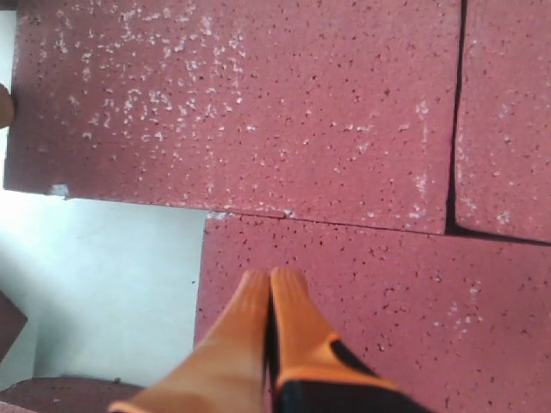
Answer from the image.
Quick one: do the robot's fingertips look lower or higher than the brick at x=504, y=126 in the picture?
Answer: lower
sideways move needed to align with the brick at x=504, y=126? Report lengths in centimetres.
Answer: 9.7cm right
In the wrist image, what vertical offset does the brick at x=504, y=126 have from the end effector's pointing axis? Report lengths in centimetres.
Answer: 3.4cm up
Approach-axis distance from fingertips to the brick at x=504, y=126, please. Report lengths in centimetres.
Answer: 7.2cm
